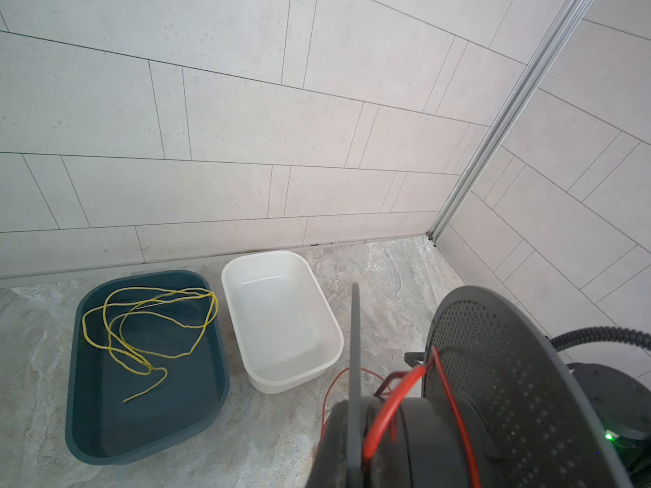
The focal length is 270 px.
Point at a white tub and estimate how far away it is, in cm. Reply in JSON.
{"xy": [286, 327], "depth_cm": 51.9}
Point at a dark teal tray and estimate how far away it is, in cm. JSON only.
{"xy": [115, 432], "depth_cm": 34.7}
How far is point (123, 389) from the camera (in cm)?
37.8
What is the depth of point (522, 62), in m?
0.613
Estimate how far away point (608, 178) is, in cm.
55.2
